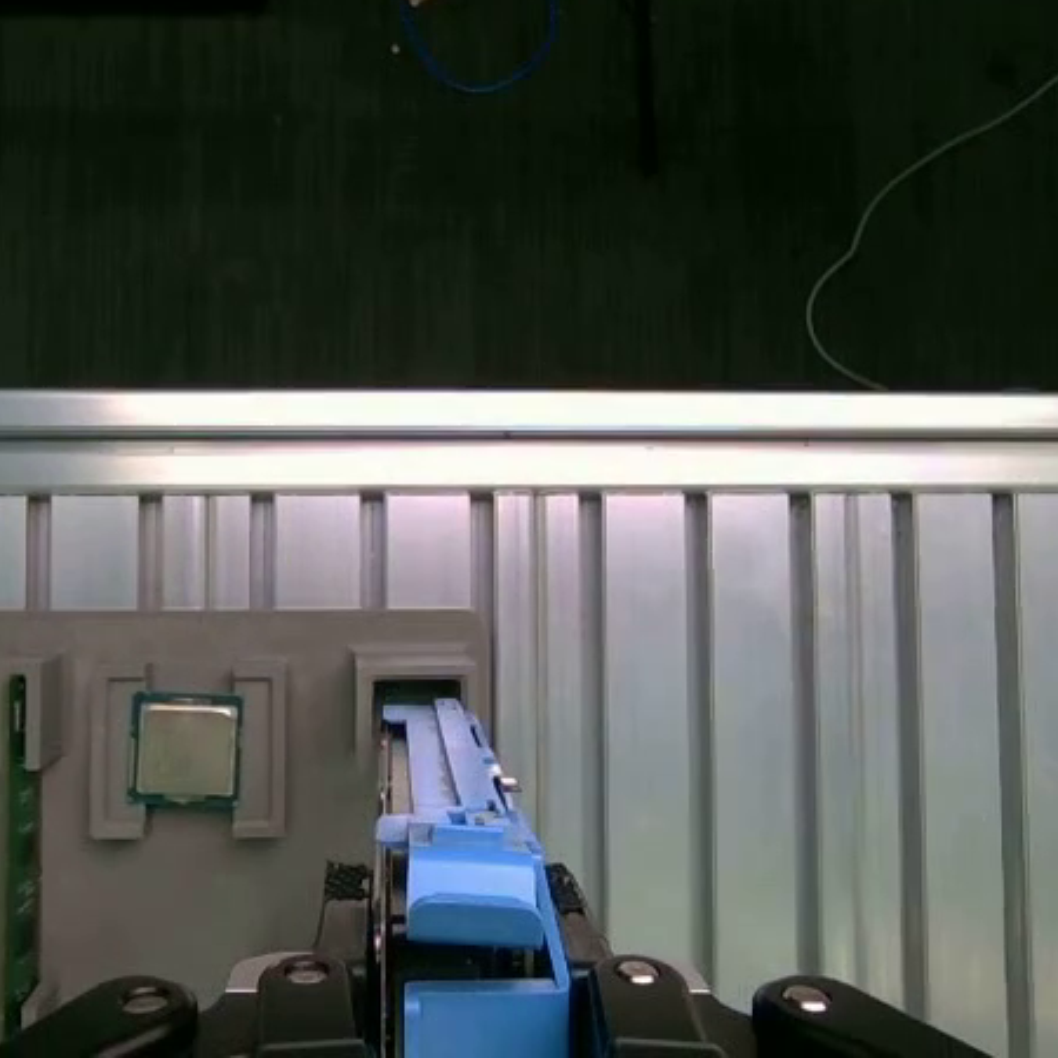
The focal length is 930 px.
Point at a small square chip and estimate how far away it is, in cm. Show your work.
Position in the image: (189, 734)
Edges: (183, 804), (187, 693)
Size in pixels = sqrt((187 - 183)^2 + (804 - 693)^2) = 111 px
Real size ≈ 3.7 cm
Depth = focal length * real size / size in pixels = 930 * 3.7 / 111 = 31.0 cm
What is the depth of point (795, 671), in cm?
34.2
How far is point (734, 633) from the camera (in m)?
0.341
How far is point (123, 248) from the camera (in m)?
1.134
